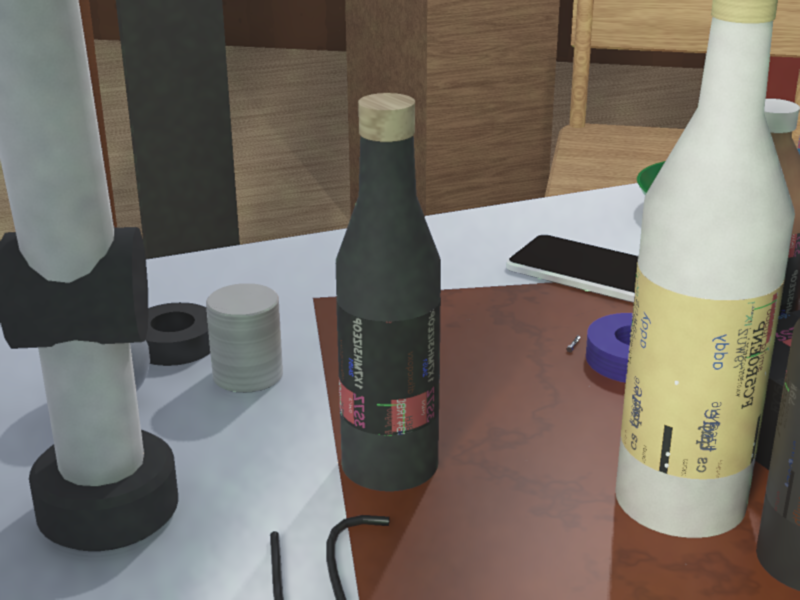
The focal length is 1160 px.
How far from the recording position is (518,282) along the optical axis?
0.94m

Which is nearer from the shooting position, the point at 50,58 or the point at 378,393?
the point at 50,58

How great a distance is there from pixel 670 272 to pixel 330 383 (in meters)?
0.29

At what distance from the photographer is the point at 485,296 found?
0.92m

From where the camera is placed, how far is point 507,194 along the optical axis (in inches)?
94.90

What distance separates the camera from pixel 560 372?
815mm

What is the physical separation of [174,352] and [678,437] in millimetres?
369

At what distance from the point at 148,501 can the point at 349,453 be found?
0.12 m

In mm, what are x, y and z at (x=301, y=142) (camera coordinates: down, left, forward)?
(-460, 288, 3387)

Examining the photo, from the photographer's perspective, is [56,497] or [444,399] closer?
[56,497]

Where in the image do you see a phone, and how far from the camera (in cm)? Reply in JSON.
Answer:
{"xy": [577, 266], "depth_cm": 95.1}

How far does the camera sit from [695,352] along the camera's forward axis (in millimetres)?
600

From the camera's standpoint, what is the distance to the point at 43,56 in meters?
0.51

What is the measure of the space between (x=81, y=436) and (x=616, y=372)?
1.207 feet

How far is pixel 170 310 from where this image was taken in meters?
0.86

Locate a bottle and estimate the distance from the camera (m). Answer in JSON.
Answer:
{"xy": [707, 295], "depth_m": 0.585}

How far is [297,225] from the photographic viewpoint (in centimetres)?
284.2

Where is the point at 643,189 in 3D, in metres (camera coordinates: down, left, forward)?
(-0.100, -0.220, 1.047)

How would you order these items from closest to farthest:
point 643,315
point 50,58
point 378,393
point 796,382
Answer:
1. point 50,58
2. point 796,382
3. point 643,315
4. point 378,393
